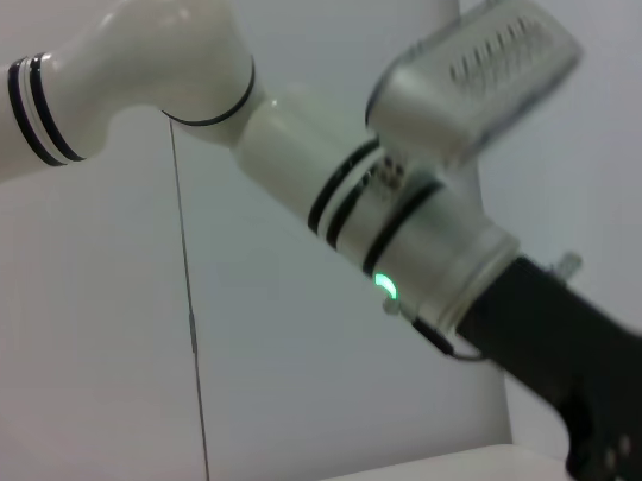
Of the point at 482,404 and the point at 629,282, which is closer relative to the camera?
the point at 629,282

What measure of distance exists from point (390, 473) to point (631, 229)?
37.8 centimetres

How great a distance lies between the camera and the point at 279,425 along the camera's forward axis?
2.706 ft

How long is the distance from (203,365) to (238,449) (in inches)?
4.09

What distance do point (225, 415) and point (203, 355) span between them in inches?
2.82

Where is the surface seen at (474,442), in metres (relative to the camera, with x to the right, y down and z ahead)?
(0.191, 0.251, 0.899)

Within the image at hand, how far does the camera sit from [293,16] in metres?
0.828

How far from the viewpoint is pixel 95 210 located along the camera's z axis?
0.768m

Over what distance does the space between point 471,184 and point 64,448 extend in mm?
560

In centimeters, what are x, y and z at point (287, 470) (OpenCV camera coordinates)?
(-3.9, 26.4, 82.6)

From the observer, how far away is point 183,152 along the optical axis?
0.794m

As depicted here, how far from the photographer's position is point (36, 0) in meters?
0.746

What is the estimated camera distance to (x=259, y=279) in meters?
0.820

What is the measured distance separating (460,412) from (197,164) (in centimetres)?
44.0

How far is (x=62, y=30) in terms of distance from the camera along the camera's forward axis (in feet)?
2.473

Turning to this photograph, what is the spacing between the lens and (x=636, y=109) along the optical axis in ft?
2.201

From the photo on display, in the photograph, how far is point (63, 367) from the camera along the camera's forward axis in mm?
759

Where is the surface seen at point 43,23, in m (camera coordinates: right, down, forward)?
(-0.286, -0.225, 0.749)
